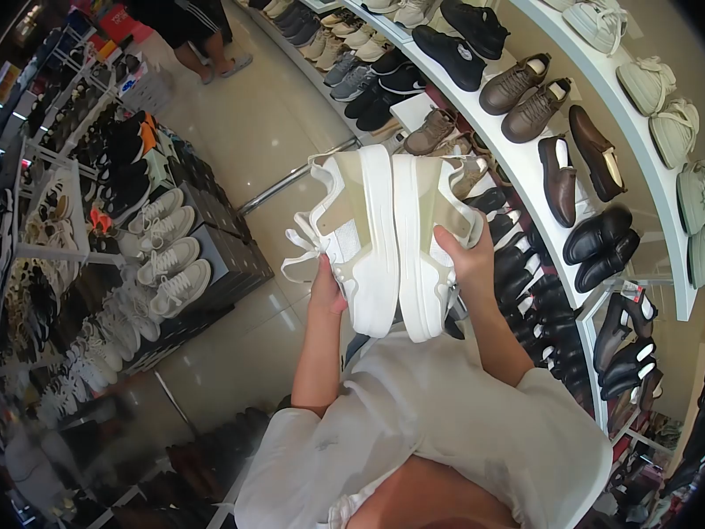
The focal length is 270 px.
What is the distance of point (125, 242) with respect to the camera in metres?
0.927

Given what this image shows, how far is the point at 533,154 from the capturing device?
1.958 ft

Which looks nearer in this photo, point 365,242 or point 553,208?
point 365,242

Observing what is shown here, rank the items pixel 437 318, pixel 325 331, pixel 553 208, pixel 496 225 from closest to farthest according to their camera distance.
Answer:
pixel 437 318 → pixel 325 331 → pixel 553 208 → pixel 496 225

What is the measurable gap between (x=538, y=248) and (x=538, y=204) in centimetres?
29.7

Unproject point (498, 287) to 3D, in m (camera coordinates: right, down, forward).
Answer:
(0.531, 0.084, 0.889)

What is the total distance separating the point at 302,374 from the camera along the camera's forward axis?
0.418 m

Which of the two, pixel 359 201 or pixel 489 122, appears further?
pixel 489 122

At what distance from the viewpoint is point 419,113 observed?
98.5 cm

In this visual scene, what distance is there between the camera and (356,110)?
1.089 metres

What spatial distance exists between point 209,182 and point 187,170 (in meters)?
0.200

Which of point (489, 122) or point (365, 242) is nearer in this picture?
point (365, 242)

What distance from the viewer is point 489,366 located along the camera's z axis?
1.110 ft

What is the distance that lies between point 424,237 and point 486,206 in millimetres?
680

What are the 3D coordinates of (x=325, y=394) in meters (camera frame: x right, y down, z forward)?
(-0.043, 0.215, 0.411)

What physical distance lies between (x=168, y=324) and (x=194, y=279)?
0.259 m

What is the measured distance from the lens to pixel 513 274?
34.29 inches

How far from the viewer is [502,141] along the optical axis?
1.984ft

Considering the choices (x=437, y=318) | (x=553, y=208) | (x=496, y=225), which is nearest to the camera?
(x=437, y=318)

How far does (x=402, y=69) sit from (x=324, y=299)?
1180mm

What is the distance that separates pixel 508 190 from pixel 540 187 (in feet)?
1.215

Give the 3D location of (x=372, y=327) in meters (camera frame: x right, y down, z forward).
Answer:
(0.027, 0.083, 0.353)

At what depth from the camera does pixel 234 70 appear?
4.680 ft
